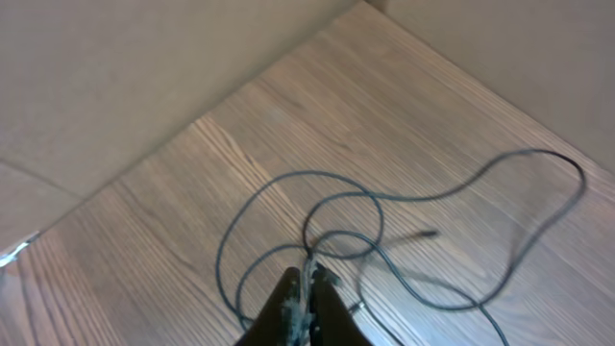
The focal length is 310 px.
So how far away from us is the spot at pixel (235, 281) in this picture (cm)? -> 42.1 cm
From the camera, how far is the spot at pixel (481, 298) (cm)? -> 40.6 cm
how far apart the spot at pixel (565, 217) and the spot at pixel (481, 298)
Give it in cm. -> 17.8 cm
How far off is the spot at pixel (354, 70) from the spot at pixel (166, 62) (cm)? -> 30.4 cm
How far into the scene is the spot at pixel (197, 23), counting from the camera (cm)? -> 40.6 cm
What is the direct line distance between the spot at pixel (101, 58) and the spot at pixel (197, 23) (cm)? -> 12.5 cm
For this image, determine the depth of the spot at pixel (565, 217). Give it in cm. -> 44.4 cm
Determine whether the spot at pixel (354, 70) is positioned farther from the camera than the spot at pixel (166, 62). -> yes
